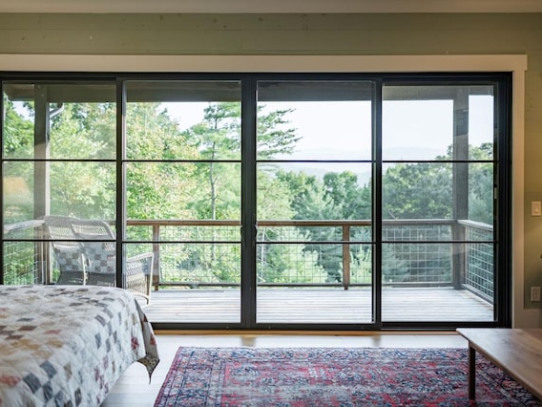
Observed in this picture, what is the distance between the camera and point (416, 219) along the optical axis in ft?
13.4

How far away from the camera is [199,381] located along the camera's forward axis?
113 inches

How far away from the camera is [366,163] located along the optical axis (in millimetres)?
4046

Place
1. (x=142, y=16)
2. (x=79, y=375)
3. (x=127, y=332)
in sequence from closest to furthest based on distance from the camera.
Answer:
1. (x=79, y=375)
2. (x=127, y=332)
3. (x=142, y=16)

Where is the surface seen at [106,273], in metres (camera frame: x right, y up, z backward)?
(-1.45, -0.62, -4.00)

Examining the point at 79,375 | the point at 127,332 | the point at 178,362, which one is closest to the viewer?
the point at 79,375

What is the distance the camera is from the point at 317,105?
404 cm

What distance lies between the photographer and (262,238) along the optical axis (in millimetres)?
4054

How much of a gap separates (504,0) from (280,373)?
3405 millimetres

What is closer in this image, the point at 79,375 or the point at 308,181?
the point at 79,375

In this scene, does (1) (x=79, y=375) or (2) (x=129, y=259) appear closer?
(1) (x=79, y=375)

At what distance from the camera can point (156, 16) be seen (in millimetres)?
3870

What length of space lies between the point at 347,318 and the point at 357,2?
105 inches

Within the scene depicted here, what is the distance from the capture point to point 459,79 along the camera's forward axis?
4.05 m

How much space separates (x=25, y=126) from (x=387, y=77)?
3.18 meters

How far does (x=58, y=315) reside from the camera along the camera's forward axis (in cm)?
219

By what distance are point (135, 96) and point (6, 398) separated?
9.81 feet

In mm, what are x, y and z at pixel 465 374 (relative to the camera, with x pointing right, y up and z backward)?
(1261, -1113, -3025)

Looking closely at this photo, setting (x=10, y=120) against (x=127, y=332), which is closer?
(x=127, y=332)

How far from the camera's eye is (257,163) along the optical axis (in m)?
4.01

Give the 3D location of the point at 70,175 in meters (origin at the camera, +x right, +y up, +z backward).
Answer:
(-1.76, 0.25, -3.97)

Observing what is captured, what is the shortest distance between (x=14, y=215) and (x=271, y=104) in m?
2.45

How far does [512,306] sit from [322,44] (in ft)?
9.13
